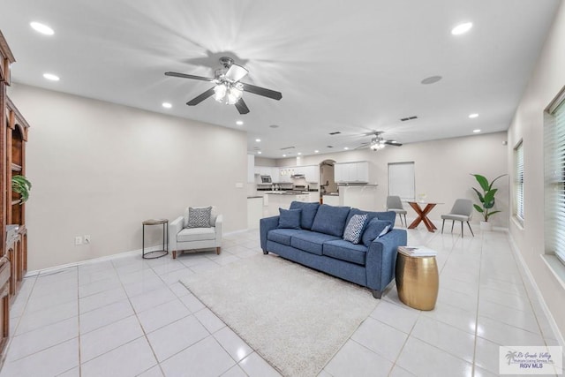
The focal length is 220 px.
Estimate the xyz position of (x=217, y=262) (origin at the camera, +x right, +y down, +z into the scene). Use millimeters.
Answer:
(-1056, 1207, 3598)

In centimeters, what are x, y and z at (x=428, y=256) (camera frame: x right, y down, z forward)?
(149, 69, 225)

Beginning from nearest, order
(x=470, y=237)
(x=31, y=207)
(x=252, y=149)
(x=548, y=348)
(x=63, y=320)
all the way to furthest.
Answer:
(x=548, y=348) → (x=63, y=320) → (x=31, y=207) → (x=470, y=237) → (x=252, y=149)

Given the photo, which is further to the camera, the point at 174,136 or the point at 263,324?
the point at 174,136

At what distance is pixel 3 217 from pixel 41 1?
5.61ft

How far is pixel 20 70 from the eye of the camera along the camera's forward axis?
2.75m

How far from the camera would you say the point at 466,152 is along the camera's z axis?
6.37 metres

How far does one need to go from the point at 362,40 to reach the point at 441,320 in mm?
2823

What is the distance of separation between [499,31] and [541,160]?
1.40 meters

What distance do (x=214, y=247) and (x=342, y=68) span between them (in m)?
3.45

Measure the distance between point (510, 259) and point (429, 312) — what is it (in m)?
2.78

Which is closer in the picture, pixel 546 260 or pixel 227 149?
pixel 546 260

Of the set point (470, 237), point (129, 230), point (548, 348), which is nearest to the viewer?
point (548, 348)

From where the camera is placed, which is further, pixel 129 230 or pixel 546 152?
pixel 129 230

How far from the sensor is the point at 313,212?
3.90m

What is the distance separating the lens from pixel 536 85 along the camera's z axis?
2.56 metres

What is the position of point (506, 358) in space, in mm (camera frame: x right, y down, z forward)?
(1632, 1243, 1612)

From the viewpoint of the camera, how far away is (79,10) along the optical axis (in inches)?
72.6

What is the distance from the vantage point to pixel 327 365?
1573 millimetres

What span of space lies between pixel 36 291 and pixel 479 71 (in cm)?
609

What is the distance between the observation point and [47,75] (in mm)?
2902

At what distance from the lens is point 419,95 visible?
356 cm

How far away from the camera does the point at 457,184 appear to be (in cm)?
654
